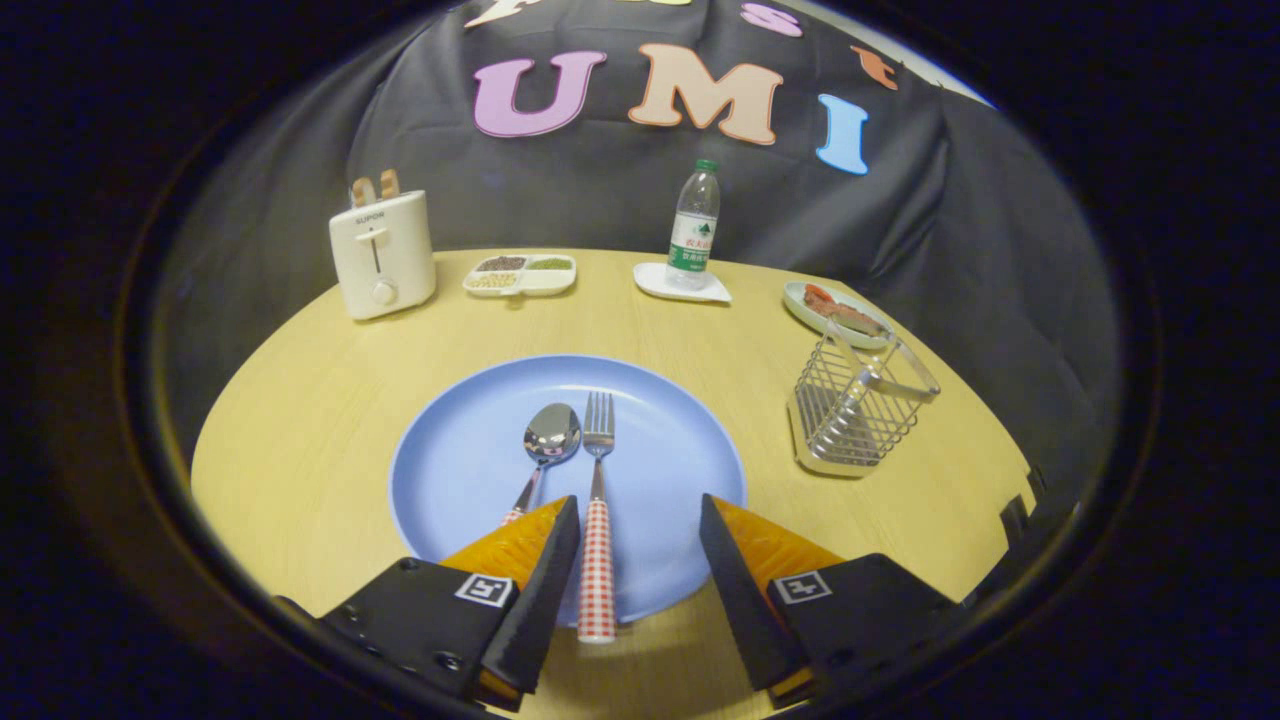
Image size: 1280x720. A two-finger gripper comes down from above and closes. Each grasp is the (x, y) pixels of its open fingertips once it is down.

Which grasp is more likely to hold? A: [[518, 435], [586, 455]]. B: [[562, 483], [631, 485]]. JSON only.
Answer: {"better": "B", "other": "misses"}

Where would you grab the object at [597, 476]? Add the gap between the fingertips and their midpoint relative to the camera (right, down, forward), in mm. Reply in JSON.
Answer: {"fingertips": [[557, 476], [637, 497]], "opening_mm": 48, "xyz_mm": [-28, 74, 174]}

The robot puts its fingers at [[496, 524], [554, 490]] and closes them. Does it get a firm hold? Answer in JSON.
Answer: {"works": false, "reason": "slips"}

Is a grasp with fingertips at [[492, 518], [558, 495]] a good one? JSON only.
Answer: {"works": false, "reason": "slips"}

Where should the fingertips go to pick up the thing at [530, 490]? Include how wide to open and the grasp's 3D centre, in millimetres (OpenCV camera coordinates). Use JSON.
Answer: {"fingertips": [[497, 488], [563, 504]], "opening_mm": 39, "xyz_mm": [-65, 78, 162]}

